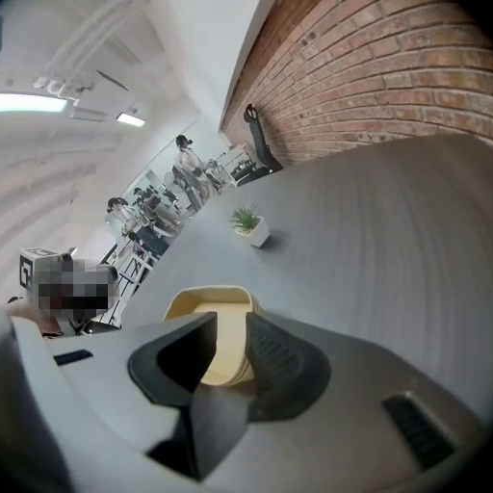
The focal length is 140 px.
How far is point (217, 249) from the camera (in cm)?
40.2
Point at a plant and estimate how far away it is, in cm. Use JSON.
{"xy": [245, 220], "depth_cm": 28.6}
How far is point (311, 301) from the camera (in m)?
0.17
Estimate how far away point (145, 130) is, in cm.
333.4
